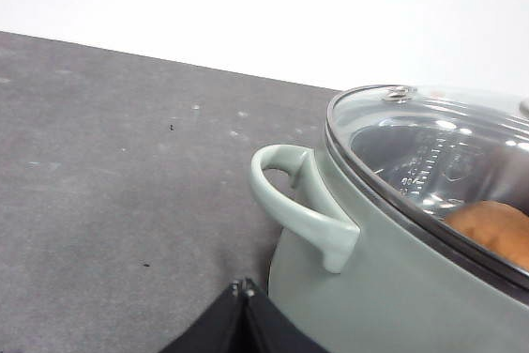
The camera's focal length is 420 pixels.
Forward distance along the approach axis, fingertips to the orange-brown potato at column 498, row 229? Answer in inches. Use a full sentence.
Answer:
Along the tool axis, the orange-brown potato at column 498, row 229 sits beyond the tool tip by 4.0in.
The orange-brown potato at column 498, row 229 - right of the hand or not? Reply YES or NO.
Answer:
YES.
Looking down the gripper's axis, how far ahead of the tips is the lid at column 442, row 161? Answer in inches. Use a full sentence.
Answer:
To be level with the lid at column 442, row 161, the gripper must still advance 7.6in.
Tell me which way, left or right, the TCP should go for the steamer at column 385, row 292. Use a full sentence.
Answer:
Measured against the claw, the steamer at column 385, row 292 lies right.
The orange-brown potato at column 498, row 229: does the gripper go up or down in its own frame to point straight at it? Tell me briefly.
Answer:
It's down in the gripper's frame.
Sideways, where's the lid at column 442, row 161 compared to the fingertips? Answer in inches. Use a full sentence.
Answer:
The left-right offset of the lid at column 442, row 161 with respect to the end effector is 5.8in to the right.
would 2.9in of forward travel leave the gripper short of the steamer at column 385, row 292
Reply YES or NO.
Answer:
NO.
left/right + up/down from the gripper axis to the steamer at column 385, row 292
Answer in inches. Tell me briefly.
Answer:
Shift 2.4in to the right and 1.0in down.
